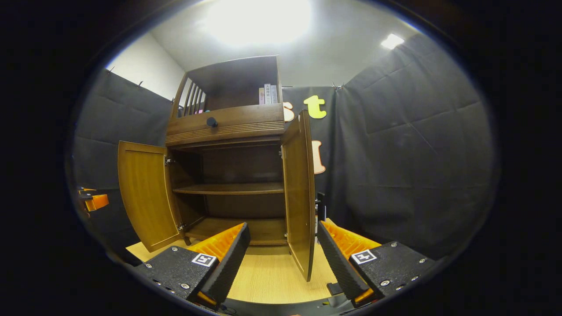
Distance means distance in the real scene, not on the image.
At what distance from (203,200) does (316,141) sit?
1011 mm

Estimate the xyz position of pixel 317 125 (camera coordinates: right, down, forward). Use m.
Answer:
(0.337, -0.341, 1.225)

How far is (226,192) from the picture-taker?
0.432 meters

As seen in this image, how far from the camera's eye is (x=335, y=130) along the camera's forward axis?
120.2 cm

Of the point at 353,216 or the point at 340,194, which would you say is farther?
the point at 340,194

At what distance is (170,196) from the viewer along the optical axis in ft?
1.370

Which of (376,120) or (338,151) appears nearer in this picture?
(376,120)

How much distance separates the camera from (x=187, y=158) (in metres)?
0.576

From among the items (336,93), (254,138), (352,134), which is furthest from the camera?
(336,93)

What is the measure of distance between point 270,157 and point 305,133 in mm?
505

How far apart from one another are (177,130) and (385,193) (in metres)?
0.972

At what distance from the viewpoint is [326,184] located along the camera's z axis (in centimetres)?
114.6

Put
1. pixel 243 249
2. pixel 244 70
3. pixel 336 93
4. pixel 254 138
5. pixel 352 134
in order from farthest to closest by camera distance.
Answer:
pixel 336 93 > pixel 352 134 > pixel 244 70 > pixel 254 138 > pixel 243 249

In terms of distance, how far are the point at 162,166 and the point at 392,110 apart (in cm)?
109.2

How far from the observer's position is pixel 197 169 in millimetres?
657

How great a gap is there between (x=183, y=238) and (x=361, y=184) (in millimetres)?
1004

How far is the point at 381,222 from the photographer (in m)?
0.495

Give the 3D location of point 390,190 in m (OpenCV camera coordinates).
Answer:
(0.519, 0.173, 0.506)

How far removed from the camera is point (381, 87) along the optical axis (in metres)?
0.580

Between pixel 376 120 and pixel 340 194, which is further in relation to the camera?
pixel 340 194

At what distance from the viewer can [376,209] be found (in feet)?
1.838

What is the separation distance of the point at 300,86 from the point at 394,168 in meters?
1.285

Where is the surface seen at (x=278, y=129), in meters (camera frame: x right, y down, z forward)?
(-0.009, -0.105, 0.452)
